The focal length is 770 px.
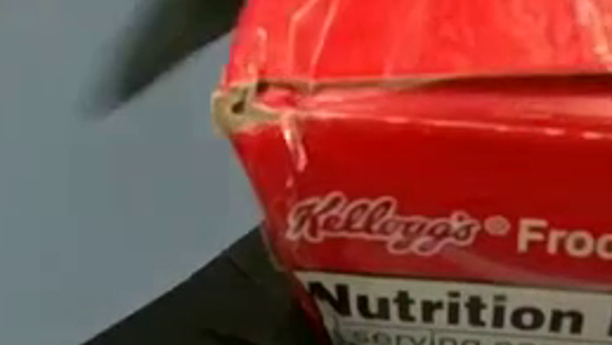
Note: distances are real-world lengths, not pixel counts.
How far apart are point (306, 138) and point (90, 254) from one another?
31.0cm

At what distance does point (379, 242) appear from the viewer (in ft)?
0.203

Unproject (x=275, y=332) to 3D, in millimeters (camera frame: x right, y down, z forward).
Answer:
(-2, 13, 66)

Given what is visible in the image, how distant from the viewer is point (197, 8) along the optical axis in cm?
23.5

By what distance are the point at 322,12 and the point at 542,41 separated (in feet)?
0.055

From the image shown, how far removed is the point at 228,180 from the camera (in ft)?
1.259

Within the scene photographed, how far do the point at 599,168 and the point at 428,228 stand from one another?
0.014 m

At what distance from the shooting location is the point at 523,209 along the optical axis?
56 mm

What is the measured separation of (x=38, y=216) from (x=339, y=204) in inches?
12.63

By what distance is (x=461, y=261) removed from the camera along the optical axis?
62 millimetres

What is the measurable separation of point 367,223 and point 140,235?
0.309 metres

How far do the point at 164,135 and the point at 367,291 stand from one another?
0.338m

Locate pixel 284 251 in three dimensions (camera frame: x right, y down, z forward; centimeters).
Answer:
(-0.1, 0.6, 6.6)

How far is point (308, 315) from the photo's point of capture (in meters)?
0.073

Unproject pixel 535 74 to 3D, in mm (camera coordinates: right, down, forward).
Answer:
(16, -7, 52)

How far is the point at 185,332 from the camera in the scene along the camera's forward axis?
66mm

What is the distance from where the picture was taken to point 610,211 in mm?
54

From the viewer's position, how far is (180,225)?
36.6 centimetres
